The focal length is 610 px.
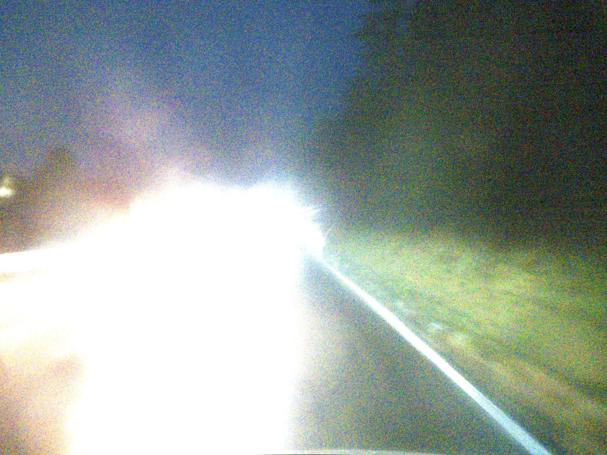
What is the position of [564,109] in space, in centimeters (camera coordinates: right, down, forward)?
(630, -271, 1476)

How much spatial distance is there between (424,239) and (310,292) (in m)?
9.01

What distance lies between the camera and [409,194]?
29538 millimetres

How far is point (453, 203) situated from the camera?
24222 mm

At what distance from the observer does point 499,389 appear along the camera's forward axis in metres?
5.99

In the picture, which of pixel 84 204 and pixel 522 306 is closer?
pixel 522 306

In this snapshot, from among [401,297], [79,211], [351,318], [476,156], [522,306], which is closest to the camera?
[522,306]

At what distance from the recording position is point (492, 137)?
785 inches

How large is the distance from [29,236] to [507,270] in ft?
40.3

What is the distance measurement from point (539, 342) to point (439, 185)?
65.3 feet

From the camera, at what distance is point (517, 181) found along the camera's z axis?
18312 mm

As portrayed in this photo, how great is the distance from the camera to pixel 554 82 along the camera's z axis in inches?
577

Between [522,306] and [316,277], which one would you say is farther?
[316,277]

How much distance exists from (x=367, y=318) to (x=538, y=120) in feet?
26.4

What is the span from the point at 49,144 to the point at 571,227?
46.5ft

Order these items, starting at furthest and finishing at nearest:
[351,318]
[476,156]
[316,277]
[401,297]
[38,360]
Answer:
[476,156] → [316,277] → [401,297] → [351,318] → [38,360]

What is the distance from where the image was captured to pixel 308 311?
10889mm

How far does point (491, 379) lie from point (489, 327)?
10.6 ft

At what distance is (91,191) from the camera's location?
21696 mm

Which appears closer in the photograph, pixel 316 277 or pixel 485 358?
pixel 485 358

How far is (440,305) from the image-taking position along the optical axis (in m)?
11.6

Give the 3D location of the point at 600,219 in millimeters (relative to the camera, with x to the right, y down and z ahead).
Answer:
(5495, -139, 11303)

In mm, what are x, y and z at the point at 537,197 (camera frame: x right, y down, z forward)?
(6120, -752, 16018)
